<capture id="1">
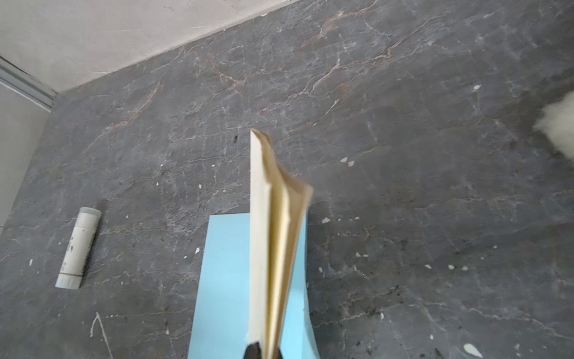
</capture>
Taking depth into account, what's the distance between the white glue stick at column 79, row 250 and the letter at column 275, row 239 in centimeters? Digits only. 36.8
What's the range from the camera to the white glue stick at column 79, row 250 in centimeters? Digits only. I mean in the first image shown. 34.3
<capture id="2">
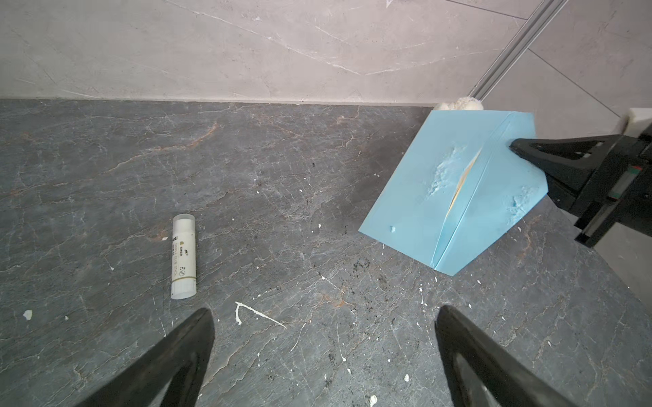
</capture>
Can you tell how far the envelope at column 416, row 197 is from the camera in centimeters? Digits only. 26.4
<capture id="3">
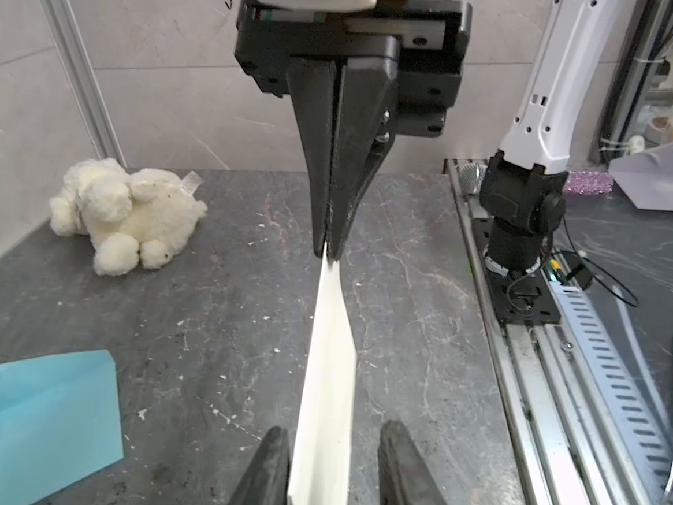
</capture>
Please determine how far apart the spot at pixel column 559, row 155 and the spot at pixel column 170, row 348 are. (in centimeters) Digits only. 47.2
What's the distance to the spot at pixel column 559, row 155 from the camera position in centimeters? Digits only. 40.4
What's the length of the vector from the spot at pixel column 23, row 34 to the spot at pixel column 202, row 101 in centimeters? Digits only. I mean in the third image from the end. 41.3
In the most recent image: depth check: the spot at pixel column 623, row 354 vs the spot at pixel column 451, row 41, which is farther spot at pixel column 623, row 354
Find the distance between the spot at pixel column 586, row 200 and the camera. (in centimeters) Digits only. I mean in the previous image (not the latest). 19.7
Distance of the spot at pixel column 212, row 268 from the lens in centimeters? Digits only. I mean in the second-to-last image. 29.8
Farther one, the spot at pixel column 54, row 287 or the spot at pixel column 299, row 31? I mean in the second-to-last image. spot at pixel column 299, row 31
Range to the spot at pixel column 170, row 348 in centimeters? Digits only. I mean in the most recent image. 45.2
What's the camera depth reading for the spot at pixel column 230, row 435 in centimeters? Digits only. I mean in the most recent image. 37.1
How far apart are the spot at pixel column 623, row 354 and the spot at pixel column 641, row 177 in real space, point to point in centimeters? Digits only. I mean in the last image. 40.3
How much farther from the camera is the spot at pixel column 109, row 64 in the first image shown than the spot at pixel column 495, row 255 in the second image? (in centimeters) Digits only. 9.4
